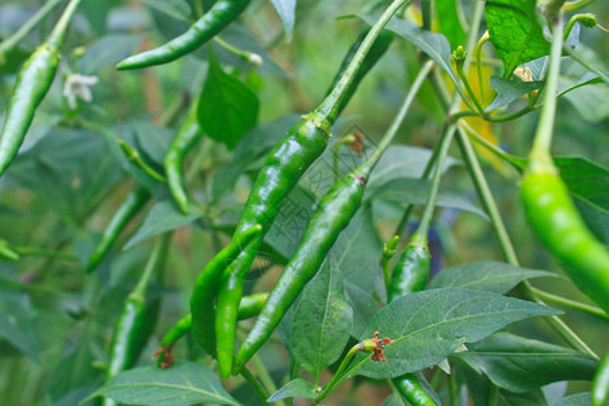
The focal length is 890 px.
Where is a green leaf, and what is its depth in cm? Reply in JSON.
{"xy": [436, 326], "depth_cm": 25.0}
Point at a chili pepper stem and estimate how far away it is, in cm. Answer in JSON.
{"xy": [395, 122], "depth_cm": 28.6}
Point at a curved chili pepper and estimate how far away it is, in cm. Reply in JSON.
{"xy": [317, 238], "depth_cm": 25.8}
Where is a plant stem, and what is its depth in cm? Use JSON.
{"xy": [506, 240], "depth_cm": 32.2}
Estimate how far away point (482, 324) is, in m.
0.245
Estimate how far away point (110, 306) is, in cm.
41.2
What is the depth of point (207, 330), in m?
0.257
